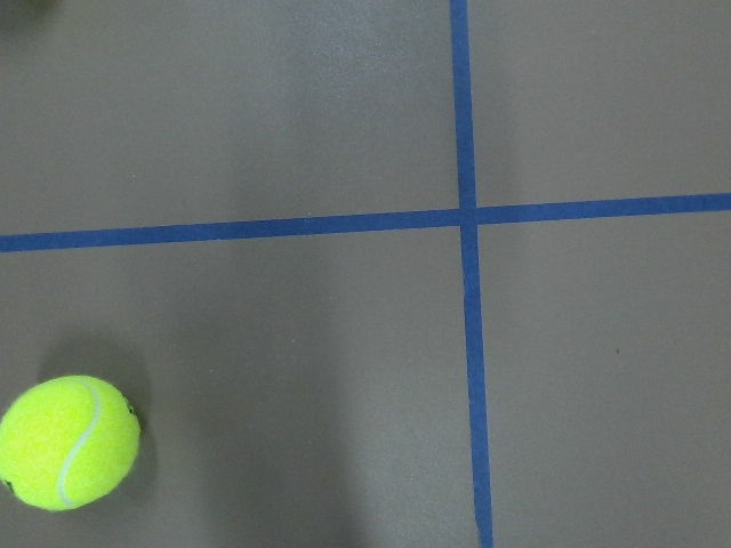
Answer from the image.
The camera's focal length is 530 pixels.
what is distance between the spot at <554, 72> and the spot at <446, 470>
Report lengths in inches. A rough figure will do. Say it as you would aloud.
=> ten inches
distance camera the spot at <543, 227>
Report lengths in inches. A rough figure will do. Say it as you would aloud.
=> twelve inches
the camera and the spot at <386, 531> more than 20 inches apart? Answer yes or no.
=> no
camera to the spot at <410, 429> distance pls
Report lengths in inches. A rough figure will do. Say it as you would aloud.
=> twelve inches
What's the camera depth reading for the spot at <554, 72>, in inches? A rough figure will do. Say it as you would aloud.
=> twelve inches
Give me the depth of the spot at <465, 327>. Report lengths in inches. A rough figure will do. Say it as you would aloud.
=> twelve inches
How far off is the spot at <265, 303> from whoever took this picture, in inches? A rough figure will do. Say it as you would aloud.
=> twelve inches
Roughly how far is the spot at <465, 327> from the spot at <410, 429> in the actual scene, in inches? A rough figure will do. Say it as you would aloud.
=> three inches
